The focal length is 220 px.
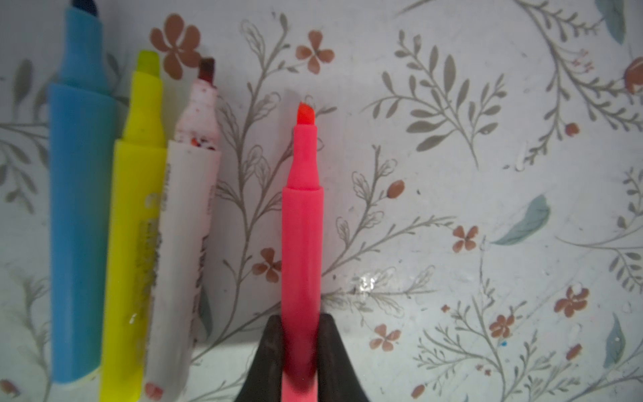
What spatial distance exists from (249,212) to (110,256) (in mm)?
46

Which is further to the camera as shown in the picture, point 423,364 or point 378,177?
point 423,364

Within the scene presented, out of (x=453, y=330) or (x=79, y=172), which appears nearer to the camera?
(x=79, y=172)

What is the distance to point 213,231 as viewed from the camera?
0.287 ft

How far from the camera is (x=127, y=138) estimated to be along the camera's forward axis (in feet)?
0.223

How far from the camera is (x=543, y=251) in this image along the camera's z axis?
10.1 centimetres

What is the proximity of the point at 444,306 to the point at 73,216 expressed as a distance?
14.5cm

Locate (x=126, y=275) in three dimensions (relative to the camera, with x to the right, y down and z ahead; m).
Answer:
(-0.058, 0.024, 0.074)

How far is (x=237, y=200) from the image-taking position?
86 millimetres

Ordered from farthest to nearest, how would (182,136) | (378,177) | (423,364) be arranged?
(423,364)
(378,177)
(182,136)

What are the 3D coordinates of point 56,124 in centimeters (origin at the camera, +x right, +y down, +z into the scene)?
(-7.0, -2.0, 6.4)

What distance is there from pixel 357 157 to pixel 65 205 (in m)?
0.096

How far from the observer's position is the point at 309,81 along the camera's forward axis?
79 millimetres

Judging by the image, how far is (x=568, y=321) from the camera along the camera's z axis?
0.110m

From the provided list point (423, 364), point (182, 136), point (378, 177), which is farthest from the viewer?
point (423, 364)

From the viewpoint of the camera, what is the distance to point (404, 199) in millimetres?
91

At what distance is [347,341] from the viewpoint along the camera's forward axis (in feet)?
0.336

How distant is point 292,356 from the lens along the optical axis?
0.085 meters

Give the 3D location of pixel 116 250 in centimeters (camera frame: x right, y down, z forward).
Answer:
(-6.0, 1.6, 7.2)

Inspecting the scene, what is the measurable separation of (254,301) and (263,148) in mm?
59

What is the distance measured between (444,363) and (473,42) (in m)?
0.131

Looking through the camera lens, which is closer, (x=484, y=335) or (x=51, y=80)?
(x=51, y=80)
